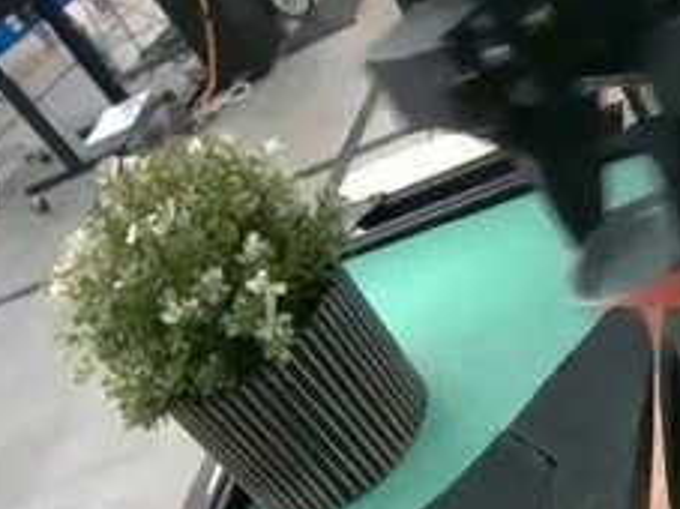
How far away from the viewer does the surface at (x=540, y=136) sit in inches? That's 14.4 inches.
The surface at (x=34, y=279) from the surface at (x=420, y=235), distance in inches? Somewhere around 140.9 inches.
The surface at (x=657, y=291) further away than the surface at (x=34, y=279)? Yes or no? No
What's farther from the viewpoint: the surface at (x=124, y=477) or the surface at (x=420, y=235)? The surface at (x=124, y=477) lies farther out.
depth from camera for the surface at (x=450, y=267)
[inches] It's 29.8 inches away.
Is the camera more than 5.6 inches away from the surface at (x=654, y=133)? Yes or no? Yes
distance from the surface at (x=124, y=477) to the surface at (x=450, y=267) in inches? Estimated: 80.9 inches.
